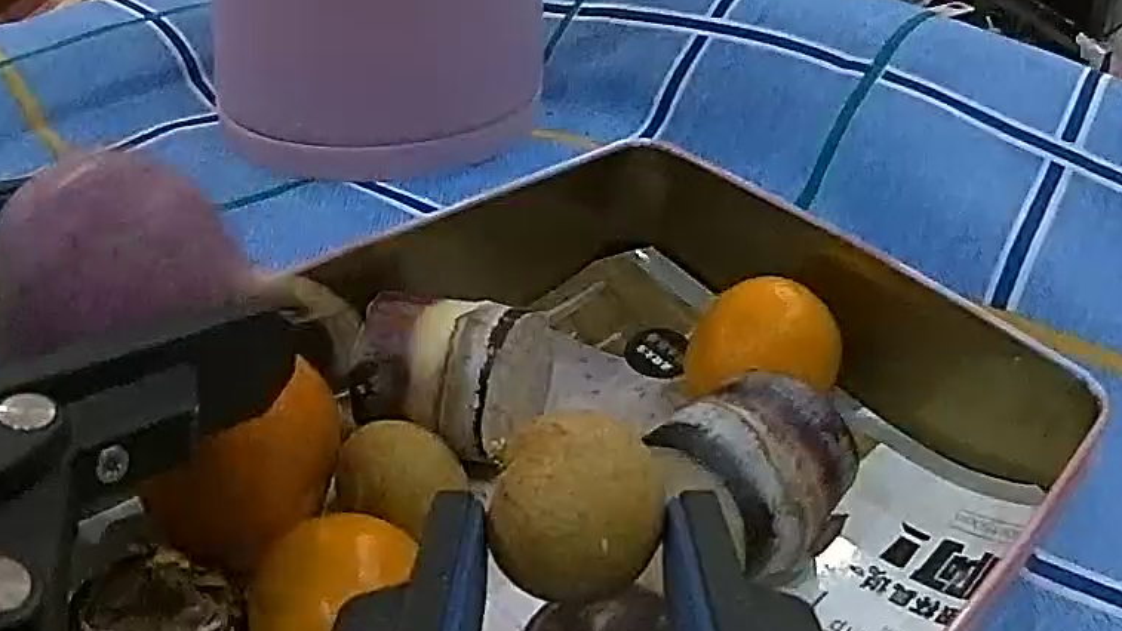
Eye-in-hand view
Q1. For the shortest reach from an image edge to the purple fruit at x=107, y=243, should the arm enter from the left or right edge?
[1] right
[2] left
A1. [2] left

Q2. Would tapping the purple fruit at x=107, y=243 from the left move it closer to the middle of the image?
[1] no
[2] yes
A2. [2] yes

